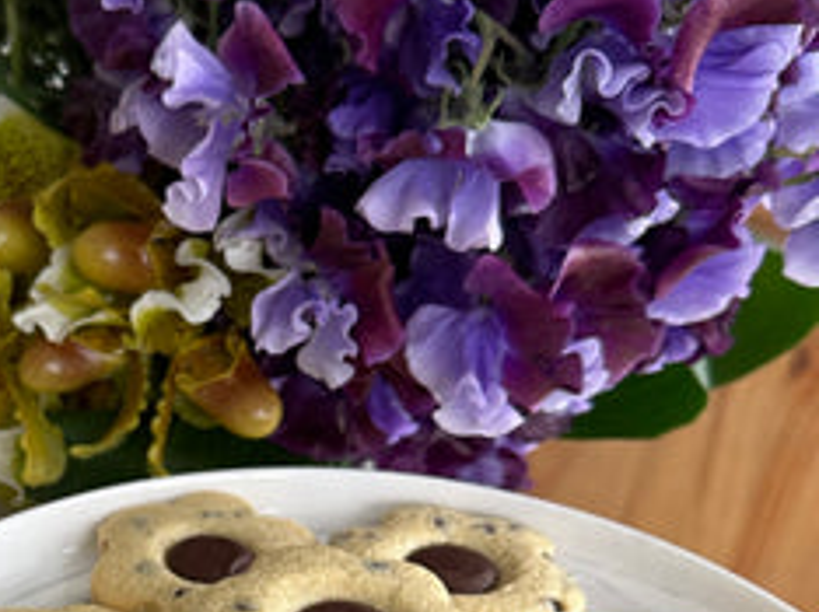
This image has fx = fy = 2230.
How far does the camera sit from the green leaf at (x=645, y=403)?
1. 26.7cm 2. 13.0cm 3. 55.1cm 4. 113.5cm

3

